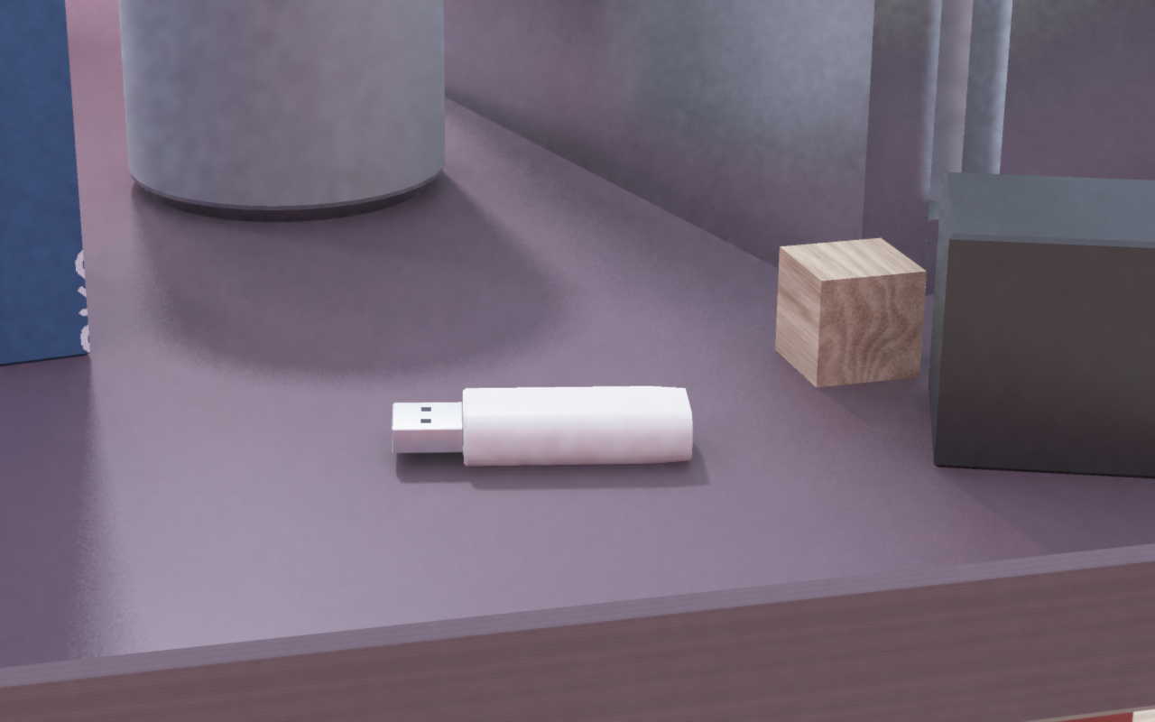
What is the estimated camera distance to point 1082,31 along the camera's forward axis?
0.455 m

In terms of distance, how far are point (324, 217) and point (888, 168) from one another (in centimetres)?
13.3

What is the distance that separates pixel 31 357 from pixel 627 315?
116 millimetres

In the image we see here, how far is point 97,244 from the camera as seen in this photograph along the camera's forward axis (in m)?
0.500

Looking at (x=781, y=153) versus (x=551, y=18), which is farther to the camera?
(x=551, y=18)

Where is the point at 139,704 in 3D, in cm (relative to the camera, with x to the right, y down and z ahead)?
(-6.2, 4.9, 32.6)

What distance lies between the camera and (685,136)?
0.514 meters

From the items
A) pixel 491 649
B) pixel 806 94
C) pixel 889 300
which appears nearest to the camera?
pixel 491 649

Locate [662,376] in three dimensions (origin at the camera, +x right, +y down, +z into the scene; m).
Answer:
(0.016, 0.003, 0.429)

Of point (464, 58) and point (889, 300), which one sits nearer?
point (889, 300)

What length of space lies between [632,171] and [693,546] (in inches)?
7.56

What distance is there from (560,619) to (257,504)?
0.062 m

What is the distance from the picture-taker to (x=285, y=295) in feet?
1.541

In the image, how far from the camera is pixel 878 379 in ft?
1.401

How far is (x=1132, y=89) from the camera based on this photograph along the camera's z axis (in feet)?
1.530

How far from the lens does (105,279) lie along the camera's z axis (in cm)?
47.8

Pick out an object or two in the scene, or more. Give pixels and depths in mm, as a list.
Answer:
- block (850, 311): 421 mm

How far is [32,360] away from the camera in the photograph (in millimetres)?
432
